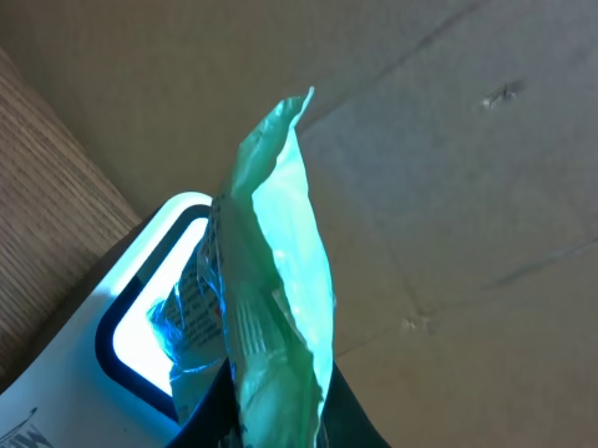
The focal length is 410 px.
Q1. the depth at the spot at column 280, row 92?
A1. 23.9 centimetres

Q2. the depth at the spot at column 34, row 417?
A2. 12.3 centimetres

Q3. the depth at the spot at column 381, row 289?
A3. 27.0 centimetres

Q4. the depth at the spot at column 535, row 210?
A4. 22.9 centimetres

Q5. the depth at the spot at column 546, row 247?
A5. 23.5 centimetres

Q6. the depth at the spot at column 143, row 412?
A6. 13.7 centimetres

